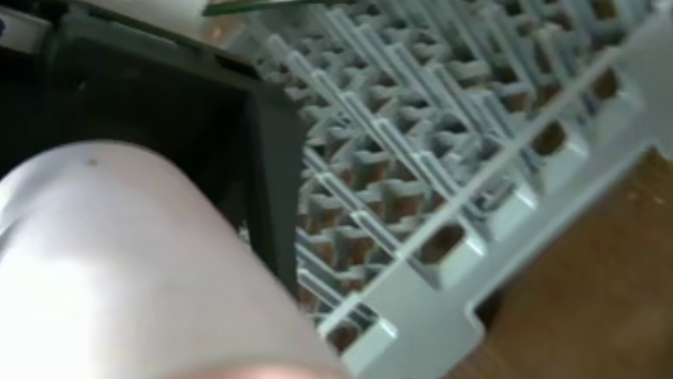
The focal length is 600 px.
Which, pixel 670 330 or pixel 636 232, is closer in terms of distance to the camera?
pixel 670 330

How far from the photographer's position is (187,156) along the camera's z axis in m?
0.169

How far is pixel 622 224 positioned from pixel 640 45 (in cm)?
11.3

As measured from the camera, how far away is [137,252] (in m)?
0.095

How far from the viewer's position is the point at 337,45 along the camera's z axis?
0.636m

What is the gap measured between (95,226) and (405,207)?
1.296 ft

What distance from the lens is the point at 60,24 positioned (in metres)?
0.140

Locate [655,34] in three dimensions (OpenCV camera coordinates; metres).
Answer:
(0.165, -0.081, 0.335)

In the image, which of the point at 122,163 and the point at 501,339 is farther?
the point at 501,339

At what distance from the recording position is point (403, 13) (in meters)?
0.581

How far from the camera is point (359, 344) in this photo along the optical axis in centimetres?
36.7

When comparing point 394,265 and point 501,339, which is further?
point 501,339

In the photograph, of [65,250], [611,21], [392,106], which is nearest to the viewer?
[65,250]

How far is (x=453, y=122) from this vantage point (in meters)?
0.505

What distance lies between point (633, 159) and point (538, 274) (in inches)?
3.50

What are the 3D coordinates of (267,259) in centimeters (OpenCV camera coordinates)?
(-1.6, 1.6, 13.9)

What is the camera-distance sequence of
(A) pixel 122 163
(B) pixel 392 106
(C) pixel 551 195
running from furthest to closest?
1. (B) pixel 392 106
2. (C) pixel 551 195
3. (A) pixel 122 163

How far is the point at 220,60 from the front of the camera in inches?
6.67

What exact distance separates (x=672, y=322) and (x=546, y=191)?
9.4 cm

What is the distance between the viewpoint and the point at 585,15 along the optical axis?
45.9 cm

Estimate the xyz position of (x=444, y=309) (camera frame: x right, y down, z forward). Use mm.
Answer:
(63, 72, 369)

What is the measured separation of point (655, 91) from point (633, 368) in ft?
0.499

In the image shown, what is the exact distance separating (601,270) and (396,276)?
13.3 centimetres
